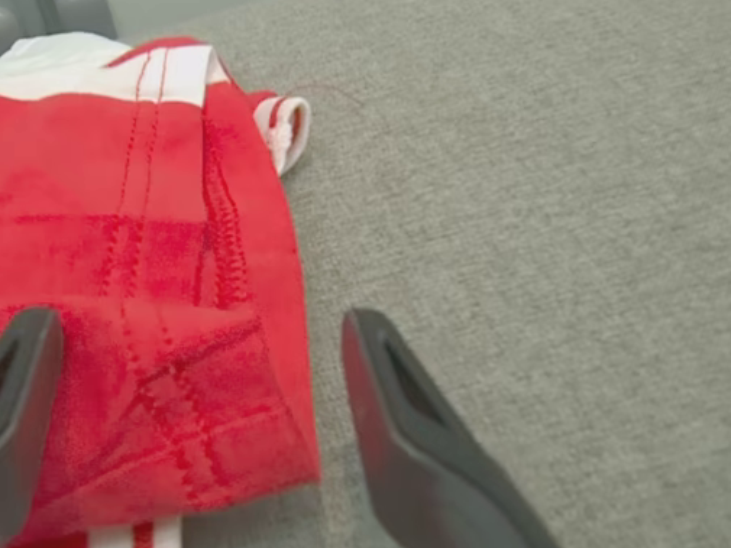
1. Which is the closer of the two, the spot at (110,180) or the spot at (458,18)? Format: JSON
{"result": "spot at (110,180)"}
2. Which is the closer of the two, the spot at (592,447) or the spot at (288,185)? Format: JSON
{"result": "spot at (592,447)"}
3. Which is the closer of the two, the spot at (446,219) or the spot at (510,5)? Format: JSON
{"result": "spot at (446,219)"}
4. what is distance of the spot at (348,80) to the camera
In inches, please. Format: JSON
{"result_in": 8.1}
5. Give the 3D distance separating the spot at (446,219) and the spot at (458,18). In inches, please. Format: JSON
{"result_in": 3.4}
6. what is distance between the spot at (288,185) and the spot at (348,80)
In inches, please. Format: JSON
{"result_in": 1.9}
